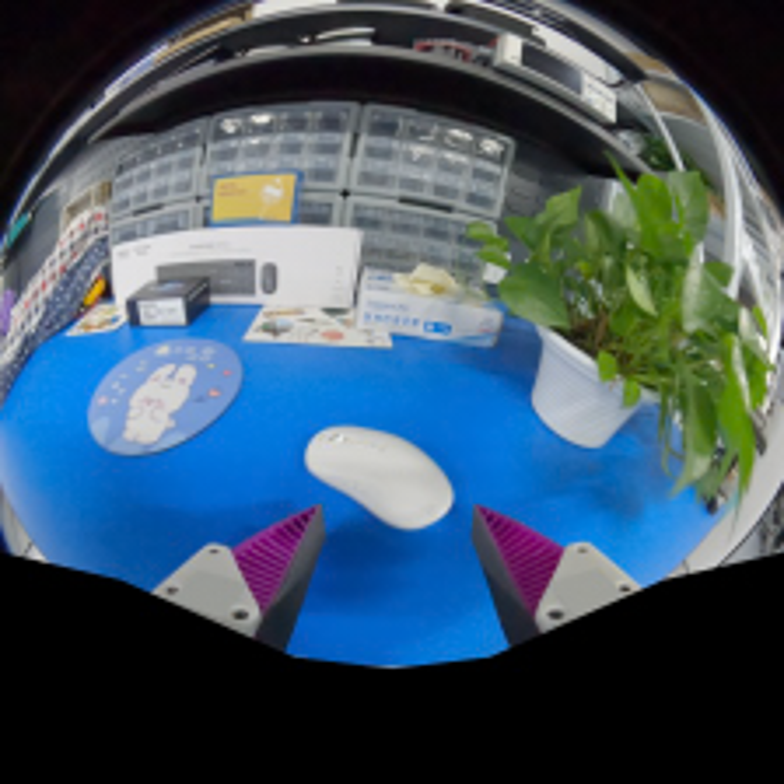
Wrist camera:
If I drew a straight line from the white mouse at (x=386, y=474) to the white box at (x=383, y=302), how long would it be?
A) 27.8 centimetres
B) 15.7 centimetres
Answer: A)
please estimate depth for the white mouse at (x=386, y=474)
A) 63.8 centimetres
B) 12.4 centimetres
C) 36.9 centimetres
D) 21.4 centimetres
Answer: D)
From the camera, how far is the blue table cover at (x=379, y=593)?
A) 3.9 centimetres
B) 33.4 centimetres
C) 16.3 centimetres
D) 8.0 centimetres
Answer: C)
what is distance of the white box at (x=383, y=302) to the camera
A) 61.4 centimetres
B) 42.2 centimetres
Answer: B)
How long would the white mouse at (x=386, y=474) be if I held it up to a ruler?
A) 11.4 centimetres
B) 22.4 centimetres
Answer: A)
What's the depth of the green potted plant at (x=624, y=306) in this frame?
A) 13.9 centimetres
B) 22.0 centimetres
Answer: B)
